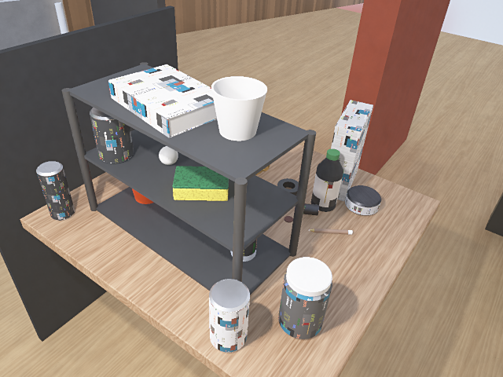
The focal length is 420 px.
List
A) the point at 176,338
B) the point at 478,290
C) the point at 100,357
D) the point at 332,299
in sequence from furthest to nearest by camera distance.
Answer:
the point at 478,290 → the point at 100,357 → the point at 332,299 → the point at 176,338

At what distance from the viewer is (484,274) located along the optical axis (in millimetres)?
1784

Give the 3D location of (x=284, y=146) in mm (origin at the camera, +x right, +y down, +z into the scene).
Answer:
(54, -69, 696)

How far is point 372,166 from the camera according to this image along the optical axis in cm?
218.1

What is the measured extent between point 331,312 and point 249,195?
27.4cm

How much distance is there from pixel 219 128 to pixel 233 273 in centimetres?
25.0

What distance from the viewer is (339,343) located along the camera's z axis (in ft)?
2.473

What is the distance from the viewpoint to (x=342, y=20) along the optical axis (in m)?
4.646

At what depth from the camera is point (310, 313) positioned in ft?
2.315

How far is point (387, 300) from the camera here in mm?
1651

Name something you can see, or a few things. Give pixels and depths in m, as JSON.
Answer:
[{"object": "jar", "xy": [305, 298], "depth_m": 0.685}, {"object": "cup", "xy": [238, 111], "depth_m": 0.659}]

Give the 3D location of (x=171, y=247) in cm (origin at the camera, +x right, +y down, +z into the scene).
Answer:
(-17.2, 12.8, 90.9)

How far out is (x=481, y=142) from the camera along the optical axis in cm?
266.8

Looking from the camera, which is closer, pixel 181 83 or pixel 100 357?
pixel 181 83

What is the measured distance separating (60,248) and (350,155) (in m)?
0.680

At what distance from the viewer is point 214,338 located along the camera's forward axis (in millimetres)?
713

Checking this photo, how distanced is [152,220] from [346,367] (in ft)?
2.898

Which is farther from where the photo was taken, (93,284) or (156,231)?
(93,284)
